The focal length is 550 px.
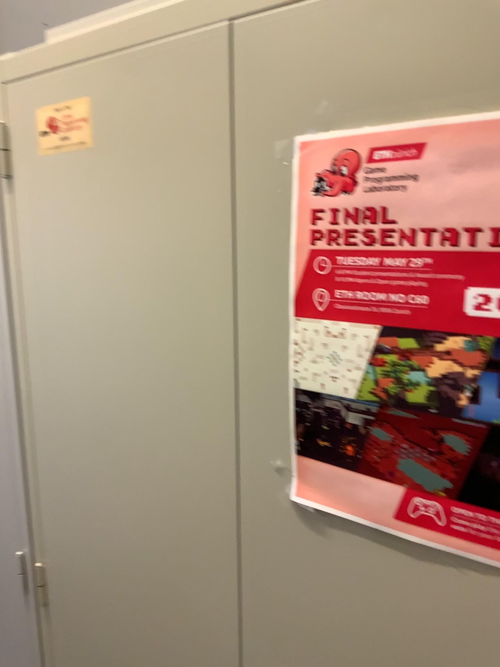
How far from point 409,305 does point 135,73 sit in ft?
1.56

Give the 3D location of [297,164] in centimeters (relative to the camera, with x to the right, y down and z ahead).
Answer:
(5, -18, 60)

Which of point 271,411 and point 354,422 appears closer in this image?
point 354,422

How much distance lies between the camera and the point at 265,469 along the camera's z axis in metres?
0.70

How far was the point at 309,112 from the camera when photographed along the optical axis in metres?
0.58

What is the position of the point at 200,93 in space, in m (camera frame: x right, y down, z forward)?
(-0.06, -0.28, 0.67)

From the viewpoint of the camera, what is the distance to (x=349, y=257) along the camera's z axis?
1.89 feet

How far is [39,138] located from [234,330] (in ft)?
1.53

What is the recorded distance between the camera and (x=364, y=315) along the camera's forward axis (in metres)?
0.57

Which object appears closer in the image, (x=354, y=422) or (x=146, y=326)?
(x=354, y=422)

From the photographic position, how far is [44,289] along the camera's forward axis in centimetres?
92

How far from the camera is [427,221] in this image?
1.71 ft

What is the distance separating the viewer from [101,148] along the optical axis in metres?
0.79

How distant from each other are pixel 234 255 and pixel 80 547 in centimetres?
63

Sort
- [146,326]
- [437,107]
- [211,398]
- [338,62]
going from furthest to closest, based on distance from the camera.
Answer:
[146,326], [211,398], [338,62], [437,107]

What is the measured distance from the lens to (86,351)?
878 millimetres

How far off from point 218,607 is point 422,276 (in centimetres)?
56

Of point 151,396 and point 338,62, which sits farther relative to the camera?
point 151,396

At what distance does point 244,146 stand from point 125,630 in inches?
31.5

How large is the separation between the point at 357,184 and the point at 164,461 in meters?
0.48

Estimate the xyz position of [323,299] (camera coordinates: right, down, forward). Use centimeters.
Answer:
(8, -3, 60)

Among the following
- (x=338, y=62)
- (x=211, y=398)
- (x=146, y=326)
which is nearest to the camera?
(x=338, y=62)

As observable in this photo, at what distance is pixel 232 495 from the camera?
2.42 feet
